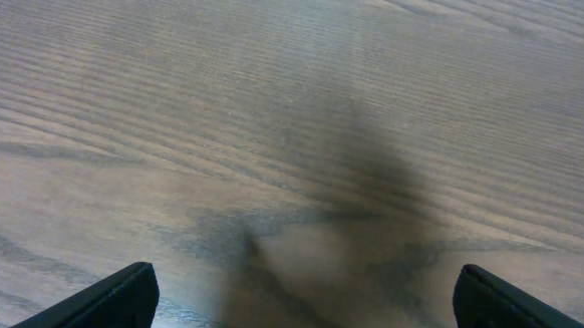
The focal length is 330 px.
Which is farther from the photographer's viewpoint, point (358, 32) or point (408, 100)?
point (358, 32)

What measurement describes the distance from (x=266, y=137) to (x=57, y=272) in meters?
0.133

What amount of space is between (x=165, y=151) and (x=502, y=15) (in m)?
0.295

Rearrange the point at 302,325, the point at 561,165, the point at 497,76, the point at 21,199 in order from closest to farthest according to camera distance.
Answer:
the point at 302,325 < the point at 21,199 < the point at 561,165 < the point at 497,76

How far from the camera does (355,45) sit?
248 millimetres

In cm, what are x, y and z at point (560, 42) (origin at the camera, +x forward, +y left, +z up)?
(26.2, -22.4, 10.2)

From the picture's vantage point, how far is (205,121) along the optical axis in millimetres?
212

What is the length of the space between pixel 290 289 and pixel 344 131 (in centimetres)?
10.4

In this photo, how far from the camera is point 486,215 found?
194mm

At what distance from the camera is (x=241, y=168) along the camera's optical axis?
200mm

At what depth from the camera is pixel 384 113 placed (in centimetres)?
22.3

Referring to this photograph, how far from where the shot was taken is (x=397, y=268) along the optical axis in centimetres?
17.9

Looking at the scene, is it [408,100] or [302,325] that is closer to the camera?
[302,325]

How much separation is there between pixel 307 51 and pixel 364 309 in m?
0.178

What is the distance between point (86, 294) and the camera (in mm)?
73

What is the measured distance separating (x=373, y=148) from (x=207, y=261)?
0.121 metres

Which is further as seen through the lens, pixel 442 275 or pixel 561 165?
pixel 561 165

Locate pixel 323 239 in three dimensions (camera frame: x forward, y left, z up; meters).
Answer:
(0.184, -0.018, -0.043)

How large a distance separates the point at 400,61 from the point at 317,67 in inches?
2.55

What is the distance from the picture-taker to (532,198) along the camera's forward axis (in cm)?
20.1

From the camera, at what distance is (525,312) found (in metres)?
0.063

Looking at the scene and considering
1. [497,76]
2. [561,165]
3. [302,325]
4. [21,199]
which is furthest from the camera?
[497,76]

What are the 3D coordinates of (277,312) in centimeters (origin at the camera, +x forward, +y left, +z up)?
(16.7, 0.7, -7.6)
